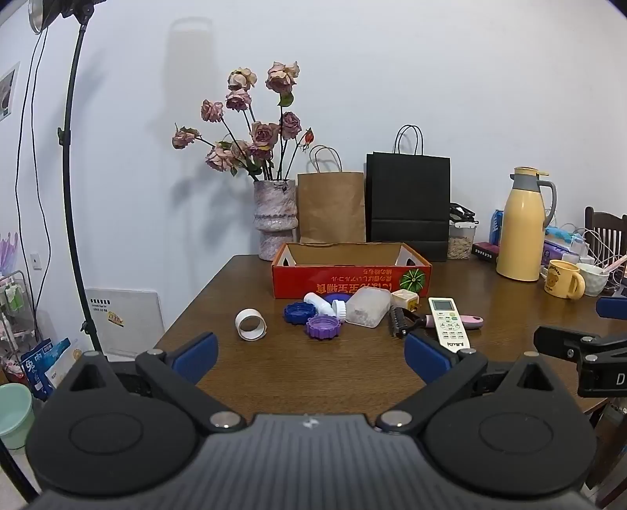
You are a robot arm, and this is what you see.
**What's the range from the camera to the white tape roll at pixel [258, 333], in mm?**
445 millimeters

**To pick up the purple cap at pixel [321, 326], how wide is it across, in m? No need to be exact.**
0.05 meters

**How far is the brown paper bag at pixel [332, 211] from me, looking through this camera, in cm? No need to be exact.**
88 centimeters

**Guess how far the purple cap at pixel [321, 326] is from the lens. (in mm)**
444 millimeters

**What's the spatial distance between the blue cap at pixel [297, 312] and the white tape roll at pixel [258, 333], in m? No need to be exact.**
0.09 meters

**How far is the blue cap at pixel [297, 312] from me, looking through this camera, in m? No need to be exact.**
0.50 meters

